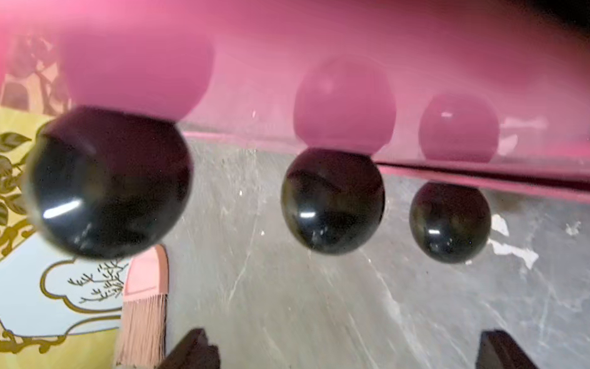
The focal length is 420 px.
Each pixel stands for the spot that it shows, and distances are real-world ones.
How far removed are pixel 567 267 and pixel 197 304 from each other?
31.6 cm

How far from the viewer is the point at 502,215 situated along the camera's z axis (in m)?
0.177

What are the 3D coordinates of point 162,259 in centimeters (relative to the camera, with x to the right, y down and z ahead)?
(-13.6, 6.9, 47.8)

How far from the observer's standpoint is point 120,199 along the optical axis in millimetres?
92

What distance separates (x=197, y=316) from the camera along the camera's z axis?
1.309 ft

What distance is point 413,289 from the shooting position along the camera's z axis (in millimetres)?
213

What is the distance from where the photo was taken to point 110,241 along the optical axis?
9.5cm

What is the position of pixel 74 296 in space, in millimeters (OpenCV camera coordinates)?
(-291, 133, 631)

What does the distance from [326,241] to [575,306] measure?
0.326 feet

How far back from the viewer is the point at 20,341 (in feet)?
1.985

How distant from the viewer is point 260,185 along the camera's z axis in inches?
13.26

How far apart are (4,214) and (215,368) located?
0.584 meters

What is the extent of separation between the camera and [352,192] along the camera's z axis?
0.125 metres

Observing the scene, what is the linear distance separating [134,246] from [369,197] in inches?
2.53

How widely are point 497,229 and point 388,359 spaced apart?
0.086m

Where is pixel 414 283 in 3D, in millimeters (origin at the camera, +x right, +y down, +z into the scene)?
(60, 44, 212)

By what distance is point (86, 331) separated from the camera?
642mm

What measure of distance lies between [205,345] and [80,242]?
0.108 feet
